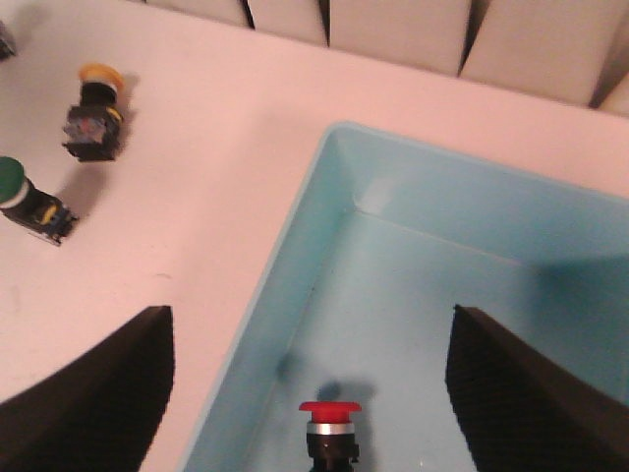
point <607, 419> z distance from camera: 2.7in
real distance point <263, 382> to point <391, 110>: 10.3in
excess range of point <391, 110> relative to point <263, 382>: 4.8in
